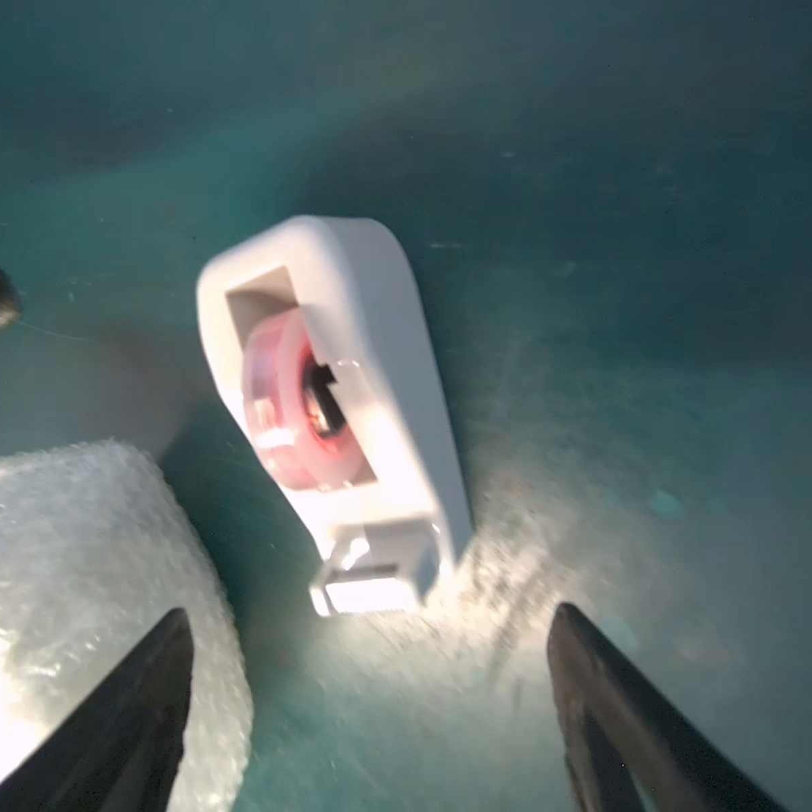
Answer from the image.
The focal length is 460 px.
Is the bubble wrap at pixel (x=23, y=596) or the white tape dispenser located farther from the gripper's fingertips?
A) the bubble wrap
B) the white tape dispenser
A) the bubble wrap
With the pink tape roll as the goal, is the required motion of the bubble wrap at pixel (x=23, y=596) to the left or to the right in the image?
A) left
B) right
B) right
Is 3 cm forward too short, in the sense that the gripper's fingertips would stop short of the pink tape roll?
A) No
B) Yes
B) Yes
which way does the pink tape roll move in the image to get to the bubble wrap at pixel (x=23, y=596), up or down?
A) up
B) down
B) down
